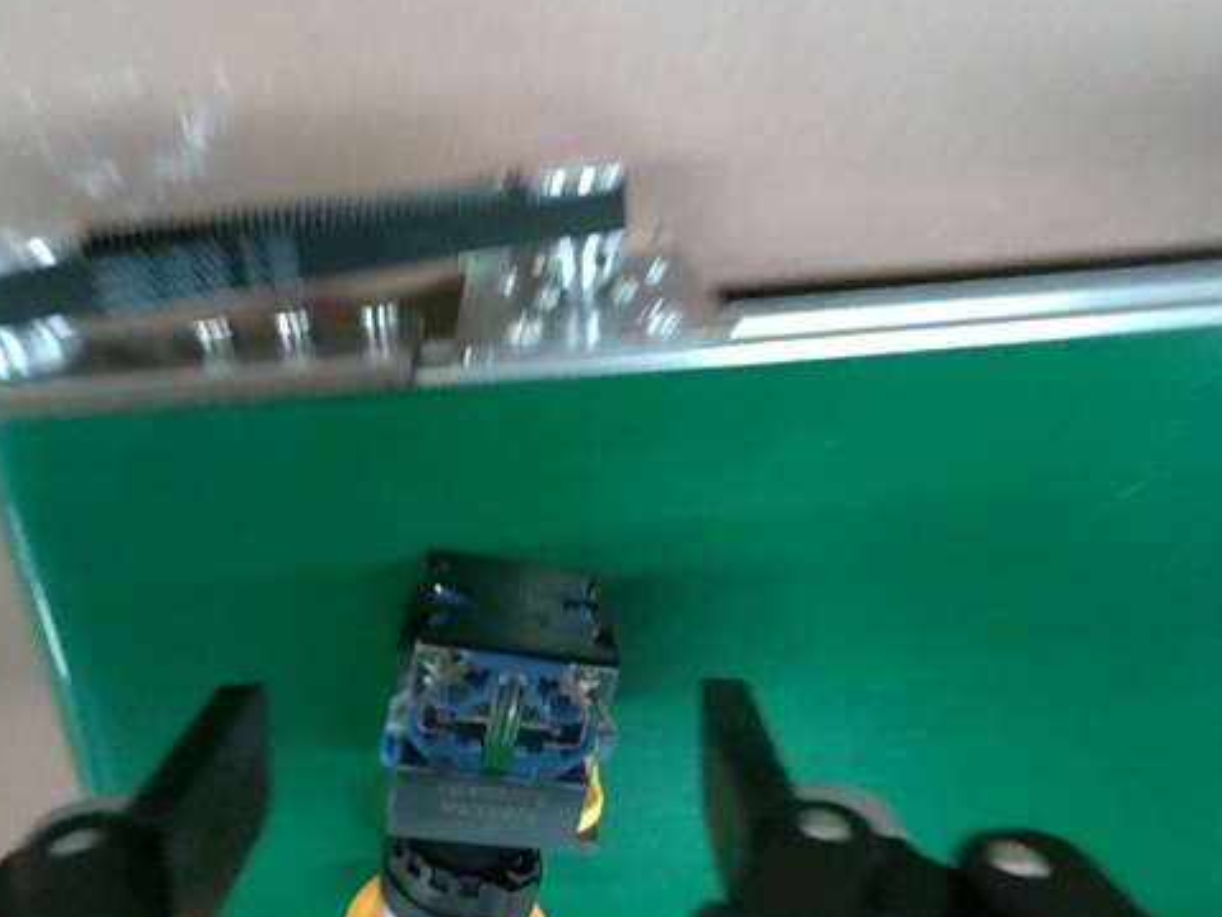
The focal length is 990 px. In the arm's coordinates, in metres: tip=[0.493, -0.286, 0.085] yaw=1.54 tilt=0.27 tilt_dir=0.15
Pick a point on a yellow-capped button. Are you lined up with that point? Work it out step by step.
Yellow-capped button: at (500, 714)
Where the gripper would land: (486, 723)
Offset right in the image ~ 0.003 m
Offset up in the image ~ 0.003 m
Image right, in the arm's axes = (cos(yaw), sin(yaw)) = (cos(1.54), sin(1.54)) = (0.031, 1.000)
Image up, in the arm's axes = (-sin(yaw), cos(yaw)) = (-1.000, 0.031)
Move = offset right * image right + offset up * image up = 0.003 * (0.031, 1.000) + 0.003 * (-1.000, 0.031) = (-0.003, 0.003) m
New position = tip + move = (0.493, -0.286) + (-0.003, 0.003) = (0.490, -0.283) m
Length of the move = sqrt((-0.003)**2 + 0.003**2) = 0.004 m
Lined up (within 0.02 m)? 0.004 < 0.02, so yes
